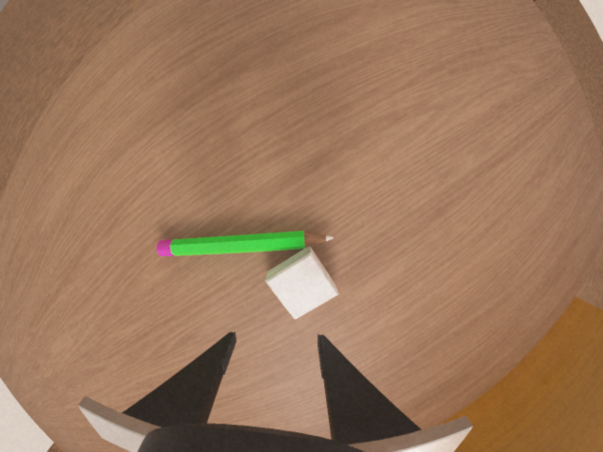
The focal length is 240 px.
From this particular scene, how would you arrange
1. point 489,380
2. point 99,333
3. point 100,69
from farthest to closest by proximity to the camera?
point 489,380
point 99,333
point 100,69

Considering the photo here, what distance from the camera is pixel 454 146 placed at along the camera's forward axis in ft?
0.47

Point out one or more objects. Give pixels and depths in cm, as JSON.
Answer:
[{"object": "block", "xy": [301, 282], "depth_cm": 13.5}, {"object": "pencil", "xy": [239, 243], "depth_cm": 13.9}]

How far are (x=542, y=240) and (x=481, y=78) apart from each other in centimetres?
16.5

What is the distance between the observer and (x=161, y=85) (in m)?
0.13

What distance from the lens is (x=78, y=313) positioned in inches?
6.16

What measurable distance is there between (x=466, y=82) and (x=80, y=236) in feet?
1.11

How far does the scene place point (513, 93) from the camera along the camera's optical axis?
0.441 feet

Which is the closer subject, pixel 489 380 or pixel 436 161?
pixel 436 161

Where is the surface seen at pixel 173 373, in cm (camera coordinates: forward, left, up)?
(16.6, 11.3, -13.0)

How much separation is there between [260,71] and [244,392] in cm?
24.5

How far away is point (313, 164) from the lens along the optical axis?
0.14 meters

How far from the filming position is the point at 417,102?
0.449 ft

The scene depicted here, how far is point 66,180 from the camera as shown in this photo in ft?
0.45

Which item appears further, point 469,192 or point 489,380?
point 489,380

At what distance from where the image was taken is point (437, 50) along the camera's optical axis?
130 millimetres

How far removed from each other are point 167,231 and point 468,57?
0.875ft

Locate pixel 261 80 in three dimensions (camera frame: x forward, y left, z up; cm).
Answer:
(13.3, 2.5, 9.2)
